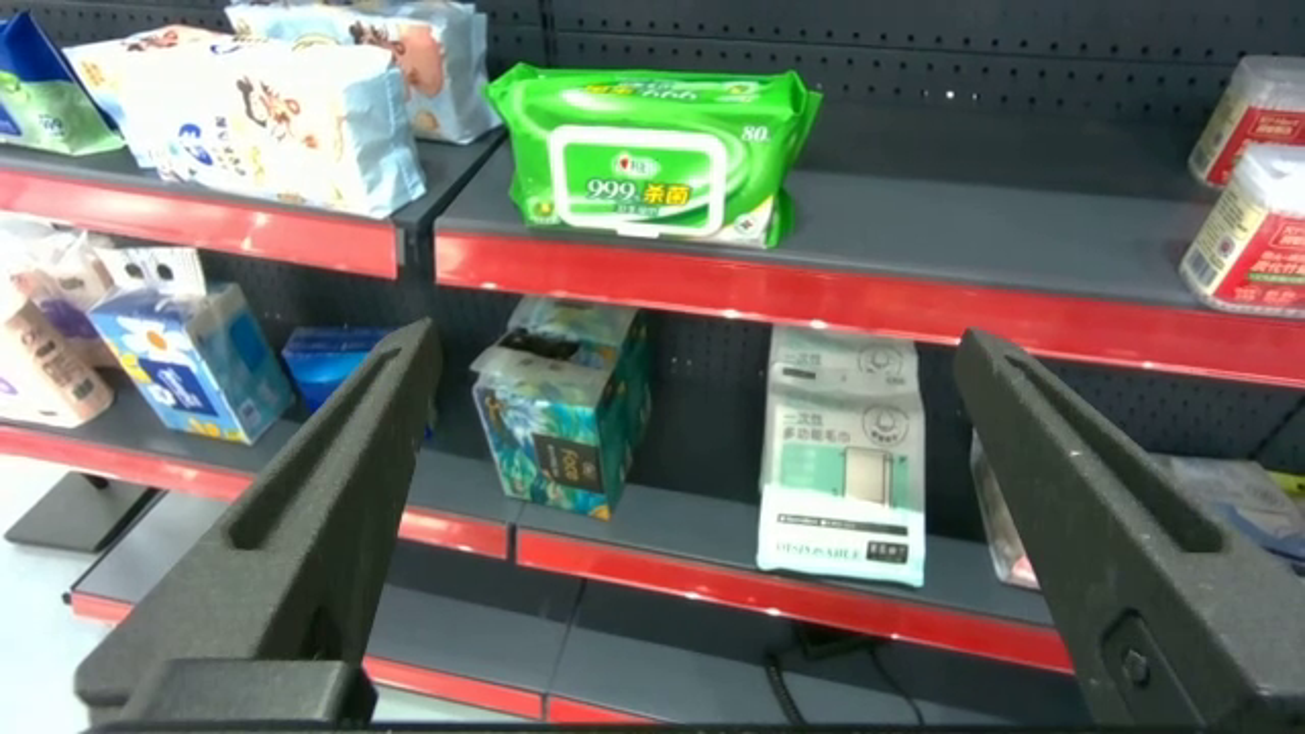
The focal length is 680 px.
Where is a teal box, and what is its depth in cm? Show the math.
Position in the image: (188, 343)
Opposite edges: (156, 291), (256, 438)
Size in the image = √((256 − 156)² + (438 − 291)²) = 178 px
Physical size ≈ 19.0 cm
Depth = focal length × physical size / size in the image = 680 × 19.0 / 178 = 72.6 cm
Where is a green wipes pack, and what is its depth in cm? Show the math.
Position in the image: (655, 151)
Opposite edges: (514, 150), (793, 160)
Size in the image = √((793 − 514)² + (160 − 150)²) = 279 px
Physical size ≈ 17.8 cm
Depth = focal length × physical size / size in the image = 680 × 17.8 / 279 = 43.4 cm
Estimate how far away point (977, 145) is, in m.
0.579
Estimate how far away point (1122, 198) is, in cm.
51.4
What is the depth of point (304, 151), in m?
0.462
